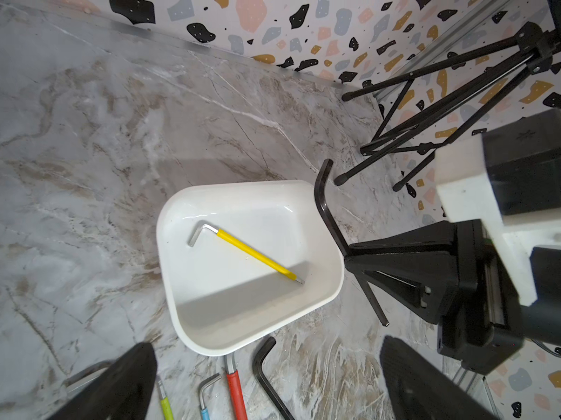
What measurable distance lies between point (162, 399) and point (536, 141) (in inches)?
12.93

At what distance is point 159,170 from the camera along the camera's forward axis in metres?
0.290

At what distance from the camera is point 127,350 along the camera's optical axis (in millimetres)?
225

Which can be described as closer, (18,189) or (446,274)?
(446,274)

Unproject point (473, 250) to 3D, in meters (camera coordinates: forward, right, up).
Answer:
(0.159, 0.125, -0.025)

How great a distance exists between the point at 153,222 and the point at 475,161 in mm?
289

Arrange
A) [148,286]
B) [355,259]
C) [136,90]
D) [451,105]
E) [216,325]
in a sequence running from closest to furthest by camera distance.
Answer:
[355,259]
[148,286]
[216,325]
[136,90]
[451,105]

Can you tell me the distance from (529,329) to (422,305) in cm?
5.7

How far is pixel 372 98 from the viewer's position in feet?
2.247

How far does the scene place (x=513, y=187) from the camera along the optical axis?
0.102m

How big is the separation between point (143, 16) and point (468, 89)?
0.490 meters

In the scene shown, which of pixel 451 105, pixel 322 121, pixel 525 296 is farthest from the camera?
pixel 322 121

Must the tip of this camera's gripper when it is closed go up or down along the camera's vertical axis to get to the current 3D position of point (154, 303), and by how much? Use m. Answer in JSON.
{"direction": "down", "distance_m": 0.043}

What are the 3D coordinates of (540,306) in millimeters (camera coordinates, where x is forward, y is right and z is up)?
(139, 146, -51)

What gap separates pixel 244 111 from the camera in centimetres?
39.7

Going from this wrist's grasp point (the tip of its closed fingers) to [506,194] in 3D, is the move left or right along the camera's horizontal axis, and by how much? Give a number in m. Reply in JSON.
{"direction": "right", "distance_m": 0.099}

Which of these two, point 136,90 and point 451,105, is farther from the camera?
point 451,105

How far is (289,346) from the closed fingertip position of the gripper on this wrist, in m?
0.272

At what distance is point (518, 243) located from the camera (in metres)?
0.117

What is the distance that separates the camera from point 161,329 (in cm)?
24.7

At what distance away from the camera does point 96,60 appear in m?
0.283

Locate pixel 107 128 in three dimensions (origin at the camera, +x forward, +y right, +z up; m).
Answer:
(0.269, -0.203, 0.089)

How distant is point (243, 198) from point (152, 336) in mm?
181

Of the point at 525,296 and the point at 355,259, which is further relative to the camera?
the point at 355,259

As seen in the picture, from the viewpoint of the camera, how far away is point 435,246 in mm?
176

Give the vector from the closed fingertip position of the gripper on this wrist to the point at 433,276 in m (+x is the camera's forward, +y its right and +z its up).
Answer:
(0.069, 0.107, 0.012)

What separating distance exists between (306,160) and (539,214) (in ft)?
1.215
